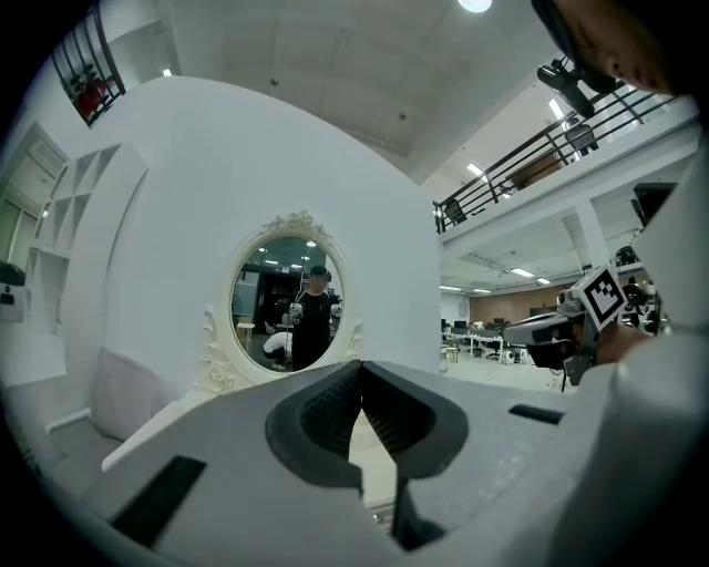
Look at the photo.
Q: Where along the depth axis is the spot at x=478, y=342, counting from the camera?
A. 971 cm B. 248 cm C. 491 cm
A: C
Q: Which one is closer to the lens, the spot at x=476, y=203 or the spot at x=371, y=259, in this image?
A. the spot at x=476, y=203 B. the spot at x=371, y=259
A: B
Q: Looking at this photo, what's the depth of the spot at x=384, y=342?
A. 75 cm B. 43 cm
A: A
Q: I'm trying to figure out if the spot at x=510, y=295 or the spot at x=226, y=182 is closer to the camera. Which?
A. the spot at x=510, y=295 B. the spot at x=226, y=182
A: B
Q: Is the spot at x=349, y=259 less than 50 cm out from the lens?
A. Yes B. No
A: B
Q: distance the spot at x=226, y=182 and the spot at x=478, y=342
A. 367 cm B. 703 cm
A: B
